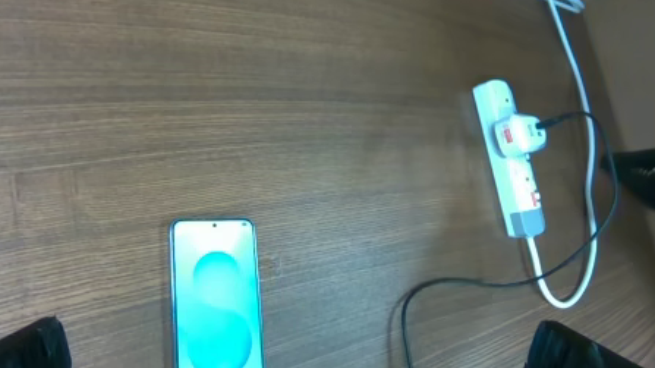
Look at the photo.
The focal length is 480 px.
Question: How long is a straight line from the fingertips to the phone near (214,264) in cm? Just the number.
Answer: 28.4

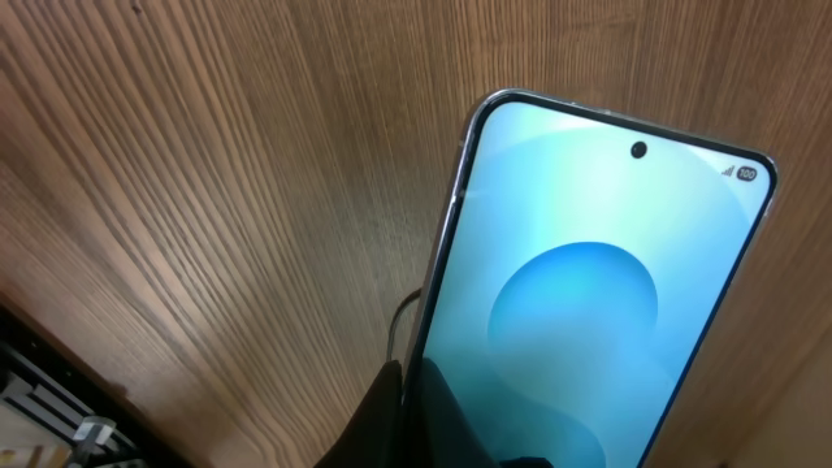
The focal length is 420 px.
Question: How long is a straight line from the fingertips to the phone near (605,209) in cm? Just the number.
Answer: 5.7

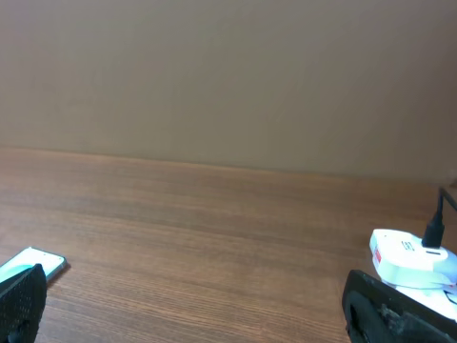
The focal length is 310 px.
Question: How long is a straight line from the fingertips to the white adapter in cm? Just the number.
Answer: 29.1

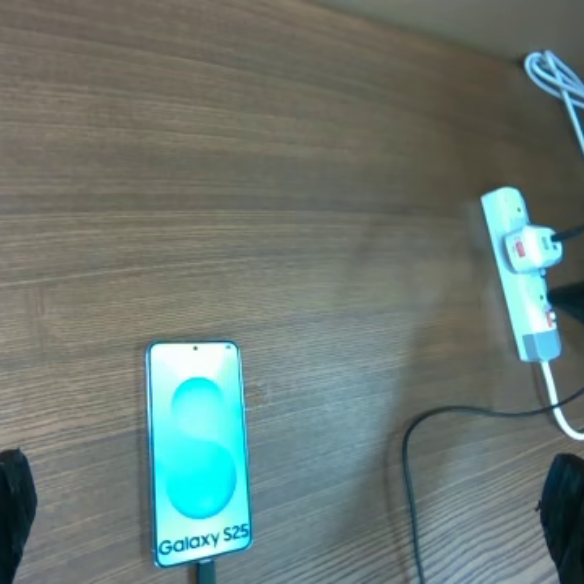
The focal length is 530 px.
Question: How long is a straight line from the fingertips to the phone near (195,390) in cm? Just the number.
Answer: 28.4

